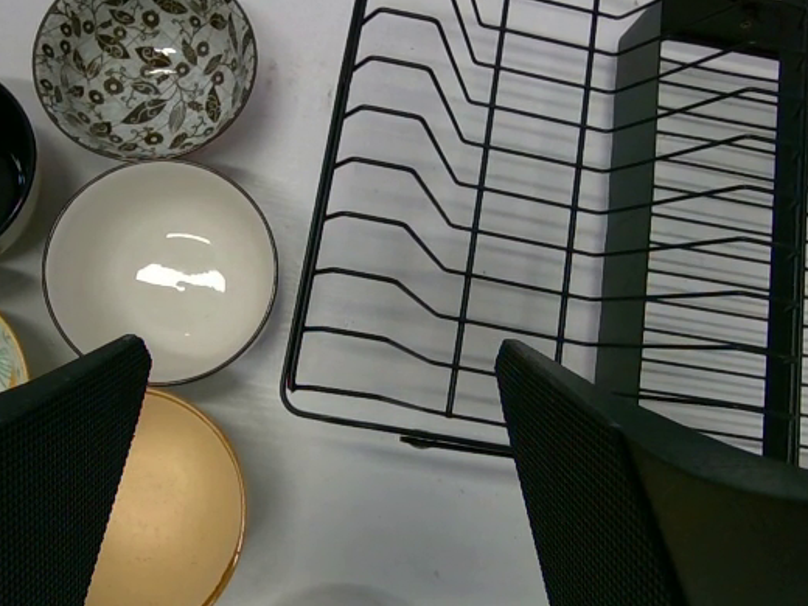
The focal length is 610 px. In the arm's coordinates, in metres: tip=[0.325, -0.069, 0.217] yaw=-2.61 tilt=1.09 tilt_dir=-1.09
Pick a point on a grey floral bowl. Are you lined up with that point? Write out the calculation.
Grey floral bowl: at (145, 52)
Where the gripper would land if lowered straight down: (299, 380)
Gap right in the image ≈ -0.101 m
Gap up in the image ≈ 0.195 m
Image right, in the arm's axes = (cos(yaw), sin(yaw)) = (cos(-2.61), sin(-2.61)) = (-0.862, -0.507)
Image up, in the arm's axes = (-sin(yaw), cos(yaw)) = (0.507, -0.862)
Move = gap right * image right + gap up * image up = -0.101 * (-0.862, -0.507) + 0.195 * (0.507, -0.862) = (0.186, -0.117) m
Goal = tip + move = (0.325, -0.069) + (0.186, -0.117) = (0.511, -0.186) m
Distance to move = sqrt(0.186^2 + (-0.117)^2) = 0.220 m
Lined up (within 0.02 m)? 0.220 >= 0.02, so no
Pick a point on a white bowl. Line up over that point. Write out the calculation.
White bowl: at (162, 254)
Where the gripper would land if lowered straight down: (299, 380)
Gap right in the image ≈ -0.081 m
Gap up in the image ≈ 0.068 m
Image right, in the arm's axes = (cos(yaw), sin(yaw)) = (cos(-2.61), sin(-2.61)) = (-0.862, -0.507)
Image up, in the arm's axes = (-sin(yaw), cos(yaw)) = (0.507, -0.862)
Move = gap right * image right + gap up * image up = -0.081 * (-0.862, -0.507) + 0.068 * (0.507, -0.862) = (0.104, -0.018) m
Goal = tip + move = (0.325, -0.069) + (0.104, -0.018) = (0.429, -0.087) m
Distance to move = sqrt(0.104^2 + (-0.018)^2) = 0.106 m
Lined up before the move (within 0.02 m)? 0.106 >= 0.02, so no
